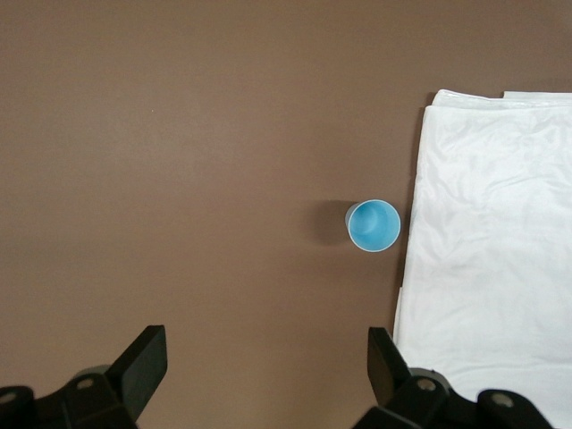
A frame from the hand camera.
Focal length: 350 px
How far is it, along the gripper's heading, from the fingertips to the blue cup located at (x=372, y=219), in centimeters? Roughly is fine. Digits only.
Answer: 42
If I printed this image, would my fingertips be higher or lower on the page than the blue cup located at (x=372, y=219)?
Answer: lower
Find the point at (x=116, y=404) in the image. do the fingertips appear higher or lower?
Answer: higher
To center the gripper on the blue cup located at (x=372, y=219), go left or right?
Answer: right
